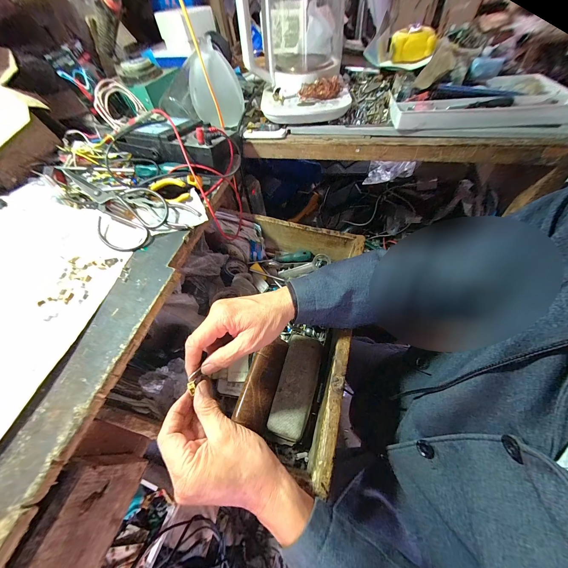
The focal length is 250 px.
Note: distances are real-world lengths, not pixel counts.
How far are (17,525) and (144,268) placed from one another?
252 millimetres

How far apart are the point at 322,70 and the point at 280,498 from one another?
2.106ft

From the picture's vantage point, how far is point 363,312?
0.332 m

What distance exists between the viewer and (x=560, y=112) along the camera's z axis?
37.6 cm

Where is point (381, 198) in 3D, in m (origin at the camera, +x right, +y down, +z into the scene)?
(0.302, -0.267, 0.767)

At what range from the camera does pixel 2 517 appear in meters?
0.197

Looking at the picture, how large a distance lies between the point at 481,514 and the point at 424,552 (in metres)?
0.187

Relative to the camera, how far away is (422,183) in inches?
27.11

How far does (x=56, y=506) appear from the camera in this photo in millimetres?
261

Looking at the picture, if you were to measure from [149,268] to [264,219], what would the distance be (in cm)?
23.7

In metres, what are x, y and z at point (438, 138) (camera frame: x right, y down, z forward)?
(0.258, -0.243, 0.412)

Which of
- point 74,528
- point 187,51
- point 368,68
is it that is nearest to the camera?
point 74,528

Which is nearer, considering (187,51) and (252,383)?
(252,383)

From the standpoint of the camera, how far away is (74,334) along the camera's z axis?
28.1cm

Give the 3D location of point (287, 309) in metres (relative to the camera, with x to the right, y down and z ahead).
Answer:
(0.004, 0.031, 0.303)

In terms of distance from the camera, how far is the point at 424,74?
1.421 ft

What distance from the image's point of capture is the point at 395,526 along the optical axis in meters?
0.362

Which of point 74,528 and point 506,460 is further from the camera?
point 74,528

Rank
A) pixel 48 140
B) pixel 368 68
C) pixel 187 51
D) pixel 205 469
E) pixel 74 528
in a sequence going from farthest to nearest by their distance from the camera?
pixel 187 51 > pixel 368 68 > pixel 48 140 > pixel 74 528 > pixel 205 469

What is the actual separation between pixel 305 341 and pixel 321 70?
49.2 centimetres

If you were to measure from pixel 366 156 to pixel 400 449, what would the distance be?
476 millimetres

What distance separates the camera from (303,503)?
238 mm

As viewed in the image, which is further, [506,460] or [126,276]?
[126,276]
